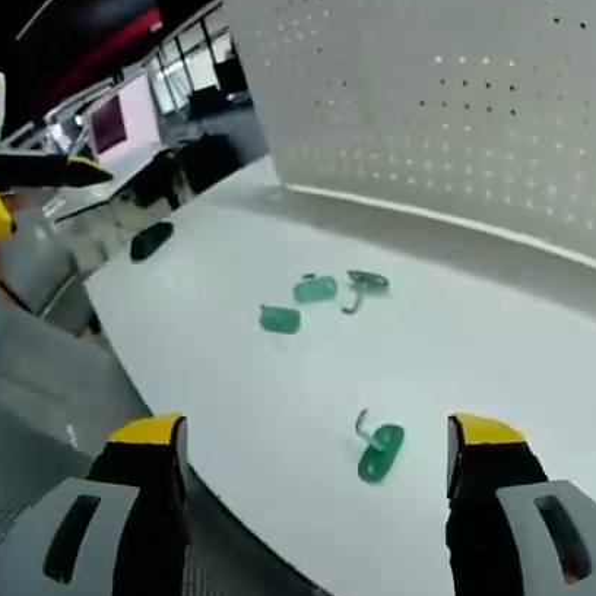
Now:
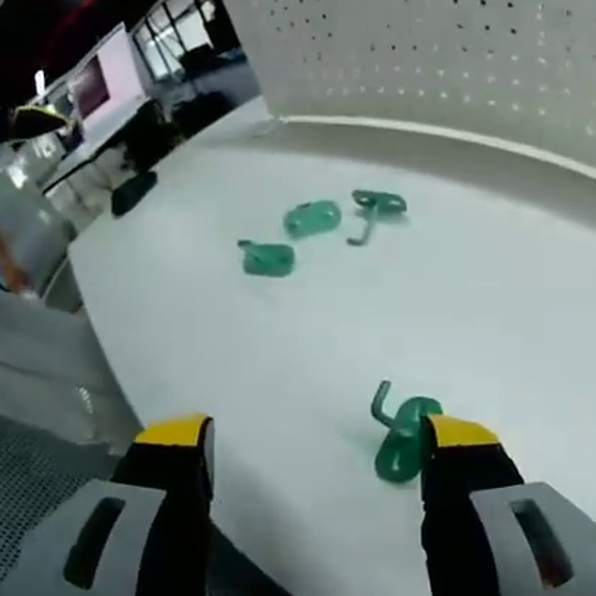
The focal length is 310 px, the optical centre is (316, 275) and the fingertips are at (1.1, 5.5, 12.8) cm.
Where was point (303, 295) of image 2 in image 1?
[304, 350]
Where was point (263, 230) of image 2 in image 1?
[274, 294]
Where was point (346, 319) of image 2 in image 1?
[339, 369]
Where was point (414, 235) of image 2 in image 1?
[397, 308]
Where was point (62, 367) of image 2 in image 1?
[94, 395]
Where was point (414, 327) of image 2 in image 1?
[389, 376]
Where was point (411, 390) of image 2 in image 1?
[386, 419]
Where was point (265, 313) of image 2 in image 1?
[275, 361]
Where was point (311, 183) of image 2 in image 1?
[315, 256]
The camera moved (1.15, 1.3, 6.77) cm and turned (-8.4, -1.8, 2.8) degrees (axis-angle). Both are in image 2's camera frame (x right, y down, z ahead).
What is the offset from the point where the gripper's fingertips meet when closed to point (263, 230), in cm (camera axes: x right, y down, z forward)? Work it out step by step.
Same point in image 1: (274, 294)
Lens distortion: small
Without the rotation = (274, 294) rotated by (8.4, 1.8, -2.8) degrees = (284, 250)
Parallax in x = 284 - 263 = 21 px
Pixels from centre = 284 - 316 = -32 px
Depth = (focal length * move right - pixels from centre * move ahead) / parallax = (310 * 1.15 - (-32) * 6.77) / 21 = (356.5 - (-216.64)) / 21 = 573.14 / 21 = 27.3 cm
Right of the camera = (x - centre x) * depth / focal length = (263 - 316) * 27.3 / 310 = -4.7 cm
Down from the camera = (y - centre y) * depth / focal length = (230 - 275) * 27.3 / 310 = -4.0 cm
From the fingertips = (right, down, depth) - fingertips = (-4.7, -4.0, 27.3) - (1.1, 5.5, 12.8) = (-5.8, -9.5, 14.5) cm
Would closing now pinch that exact spot? no
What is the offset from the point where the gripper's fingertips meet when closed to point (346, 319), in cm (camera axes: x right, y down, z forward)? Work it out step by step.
Same point in image 1: (339, 369)
Lens distortion: small
Without the rotation = (339, 369) rotated by (8.4, 1.8, -2.8) degrees = (351, 320)
Parallax in x = 351 - 346 = 5 px, too small to triangulate
Depth by eye: about 18.4 cm
Right of the camera = (x - centre x) * depth / focal length = (346 - 316) * 18.4 / 310 = 1.8 cm
Down from the camera = (y - centre y) * depth / focal length = (319 - 275) * 18.4 / 310 = 2.6 cm
From the fingertips = (right, down, depth) - fingertips = (1.8, 2.6, 18.4) - (1.1, 5.5, 12.8) = (0.7, -2.9, 5.6) cm
Would closing now pinch that exact spot? no
